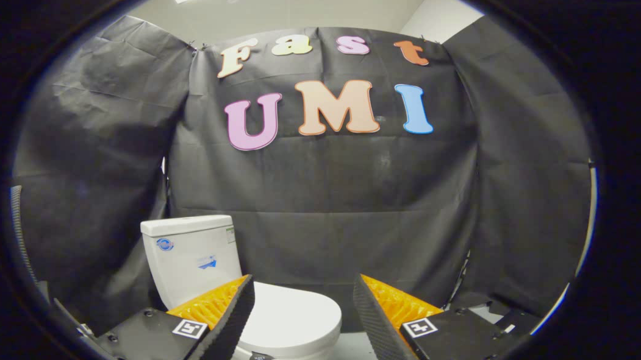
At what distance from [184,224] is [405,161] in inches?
33.16

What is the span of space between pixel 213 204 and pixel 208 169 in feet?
0.609

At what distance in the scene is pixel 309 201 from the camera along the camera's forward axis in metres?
0.790

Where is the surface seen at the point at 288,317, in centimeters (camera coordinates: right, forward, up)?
(-6.9, 34.7, -35.8)

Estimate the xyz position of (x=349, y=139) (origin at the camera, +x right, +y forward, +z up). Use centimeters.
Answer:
(11.6, 79.0, 18.8)

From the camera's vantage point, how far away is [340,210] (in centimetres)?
78.2

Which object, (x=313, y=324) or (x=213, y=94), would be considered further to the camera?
(x=213, y=94)

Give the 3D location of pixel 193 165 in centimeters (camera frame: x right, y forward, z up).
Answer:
(-58.7, 79.4, 9.6)

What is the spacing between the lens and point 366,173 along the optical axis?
0.780 meters

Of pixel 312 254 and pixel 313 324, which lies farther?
pixel 312 254

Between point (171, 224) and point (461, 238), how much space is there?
44.96 inches

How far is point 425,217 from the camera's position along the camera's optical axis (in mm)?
755

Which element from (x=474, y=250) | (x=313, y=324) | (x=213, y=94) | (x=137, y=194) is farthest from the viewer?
(x=213, y=94)

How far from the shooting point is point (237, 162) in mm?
817

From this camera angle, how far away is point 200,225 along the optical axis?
0.543 meters

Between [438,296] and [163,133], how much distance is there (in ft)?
5.440

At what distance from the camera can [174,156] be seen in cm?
79.1

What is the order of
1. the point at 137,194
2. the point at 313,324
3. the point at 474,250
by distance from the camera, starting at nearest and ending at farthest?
1. the point at 313,324
2. the point at 137,194
3. the point at 474,250

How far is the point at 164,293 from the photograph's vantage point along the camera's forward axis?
0.351m

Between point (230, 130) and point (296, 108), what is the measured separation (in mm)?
316

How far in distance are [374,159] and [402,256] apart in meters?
0.479

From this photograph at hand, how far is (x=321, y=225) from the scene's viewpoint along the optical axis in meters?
0.779

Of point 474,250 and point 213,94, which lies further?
point 213,94
